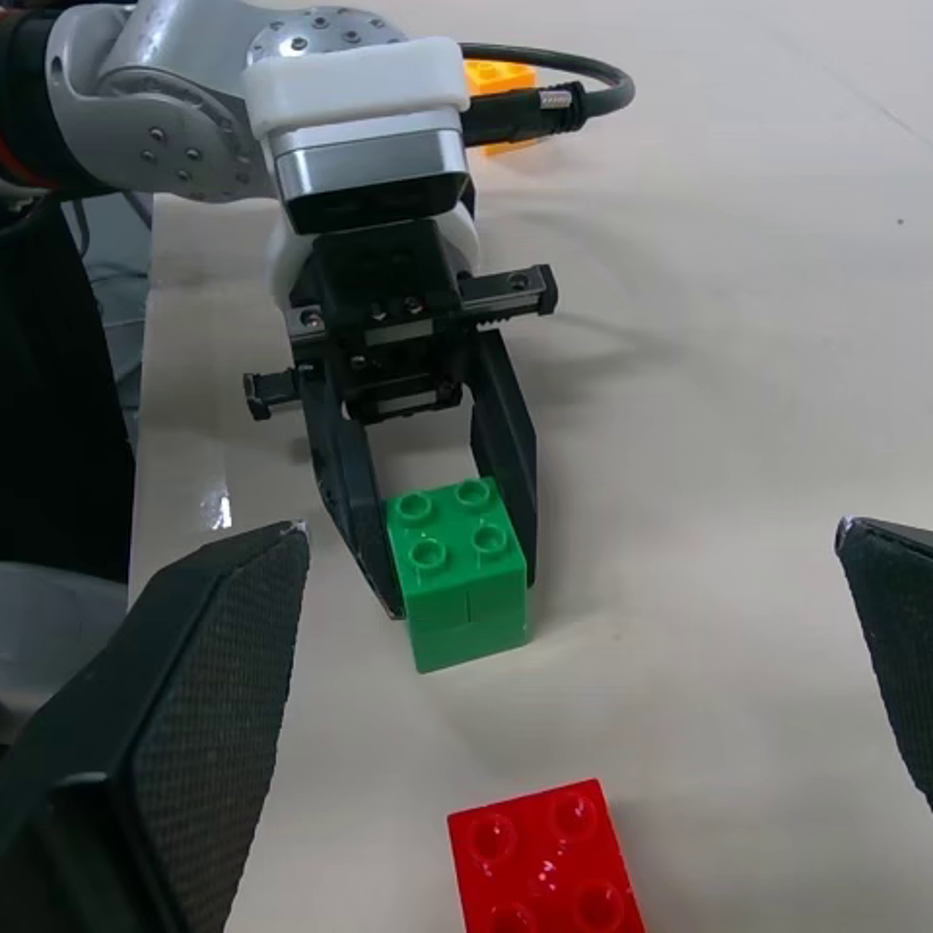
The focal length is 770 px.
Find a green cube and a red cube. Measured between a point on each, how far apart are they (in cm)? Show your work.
Green cube: pixel (455, 568), depth ≈ 17.9 cm
Red cube: pixel (543, 865), depth ≈ 13.5 cm
Difference across the image ≈ 5.0 cm
Depth difference = 17.9 - 13.5 = 4.4 cm
Distance = √(difference across the image² + depth difference²) = √(5.0² + 4.4²) = 6.7 cm
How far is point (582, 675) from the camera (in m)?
0.197
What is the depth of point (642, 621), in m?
0.206
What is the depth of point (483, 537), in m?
0.185
